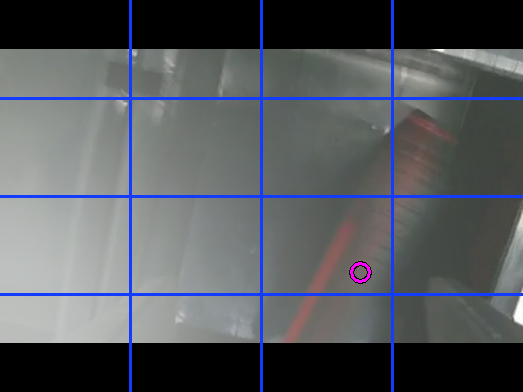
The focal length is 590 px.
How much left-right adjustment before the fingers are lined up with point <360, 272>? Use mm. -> 20 to the right
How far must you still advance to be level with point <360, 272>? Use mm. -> 30
